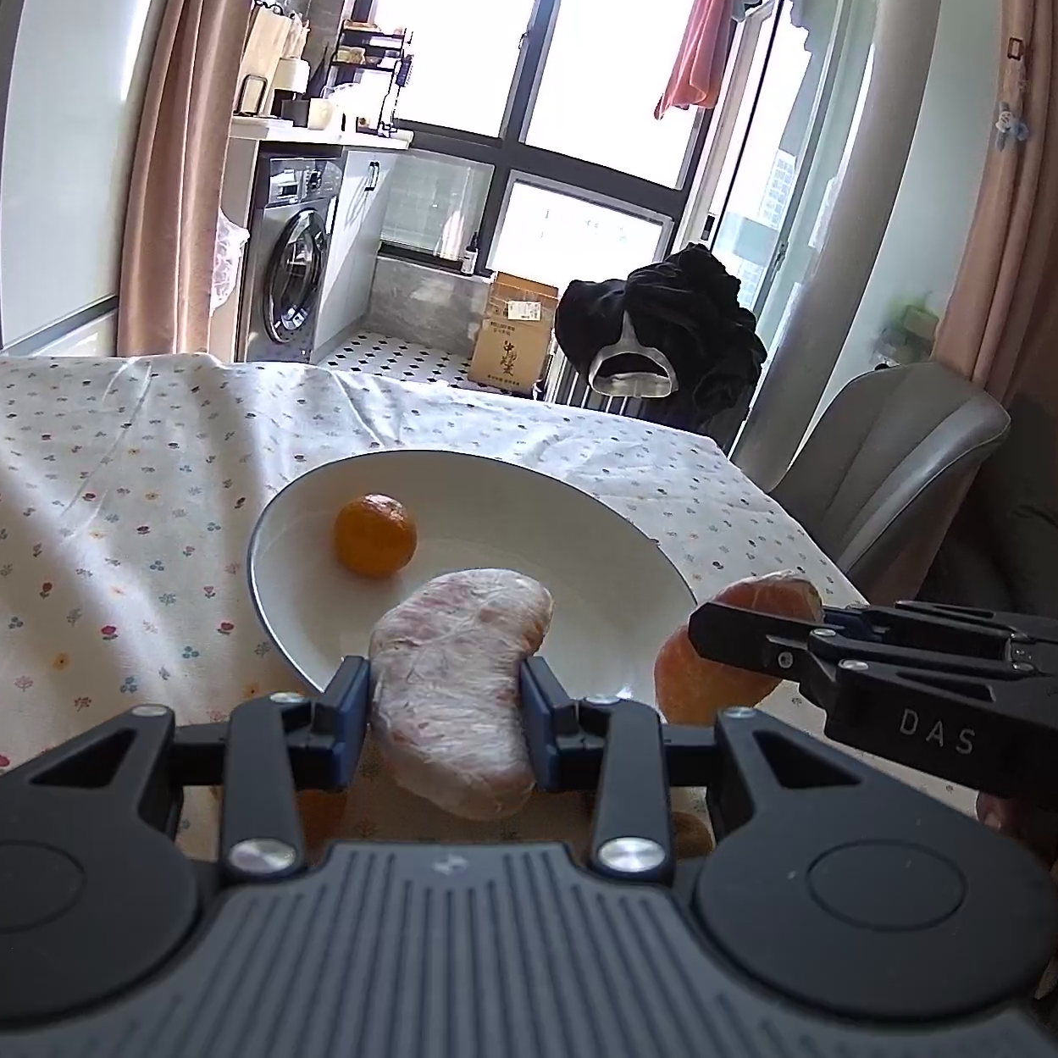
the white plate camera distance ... 13 inches.
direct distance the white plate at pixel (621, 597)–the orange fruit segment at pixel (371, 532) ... 5 inches.
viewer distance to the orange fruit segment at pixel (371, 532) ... 11 inches.
